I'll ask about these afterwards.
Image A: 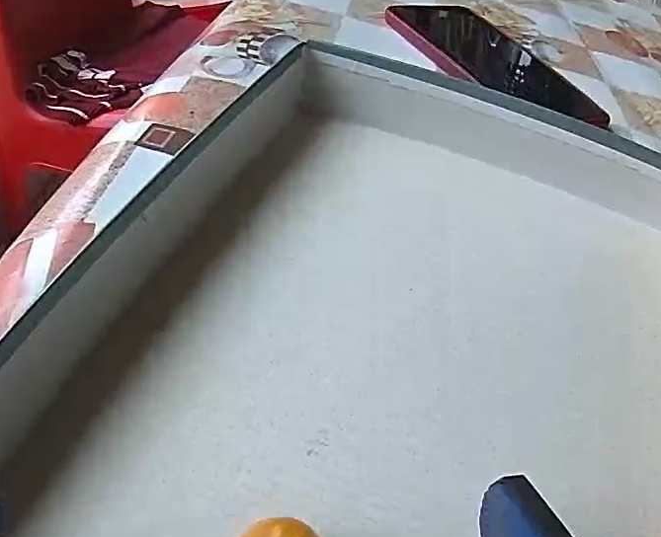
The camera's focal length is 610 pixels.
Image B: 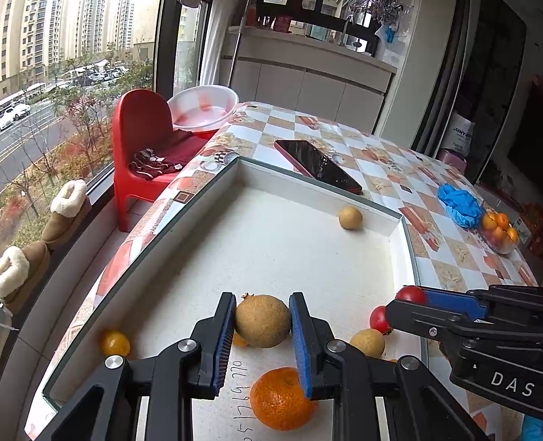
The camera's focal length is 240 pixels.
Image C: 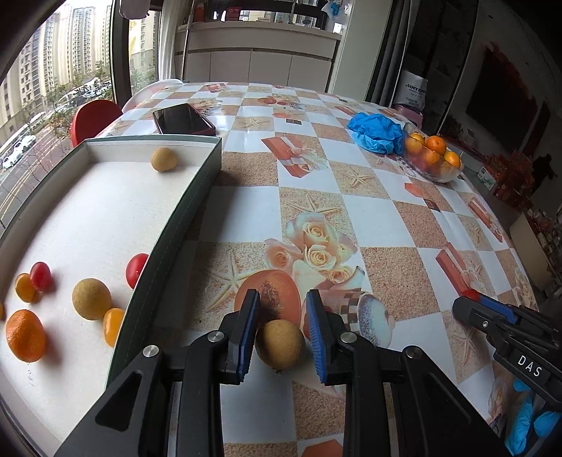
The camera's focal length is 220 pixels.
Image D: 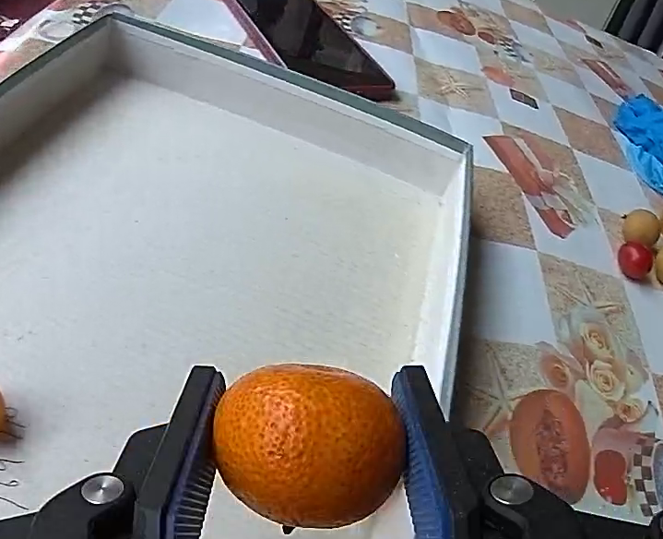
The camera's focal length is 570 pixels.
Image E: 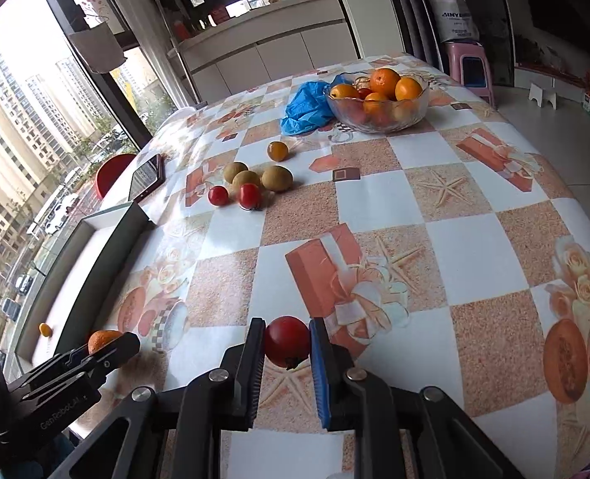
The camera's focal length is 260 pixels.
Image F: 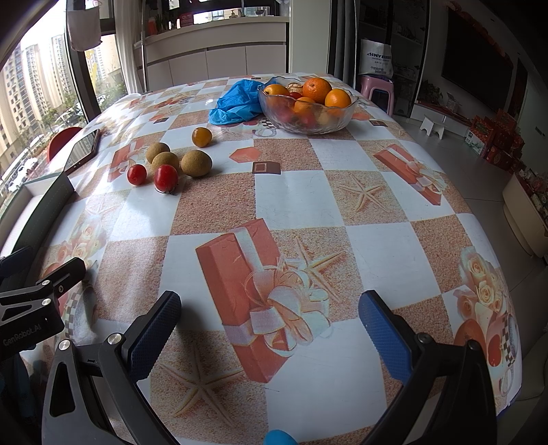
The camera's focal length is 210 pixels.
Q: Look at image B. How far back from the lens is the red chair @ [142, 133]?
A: 76.4 cm
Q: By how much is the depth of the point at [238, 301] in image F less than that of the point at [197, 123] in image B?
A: 106.7 cm
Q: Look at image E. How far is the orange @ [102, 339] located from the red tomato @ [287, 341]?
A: 16.0 cm
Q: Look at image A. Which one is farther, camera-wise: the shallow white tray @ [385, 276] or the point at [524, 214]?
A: the point at [524, 214]
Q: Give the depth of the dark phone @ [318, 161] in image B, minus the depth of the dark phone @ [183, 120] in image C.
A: 11.8 cm
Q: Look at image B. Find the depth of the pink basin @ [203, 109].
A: 123.8 cm
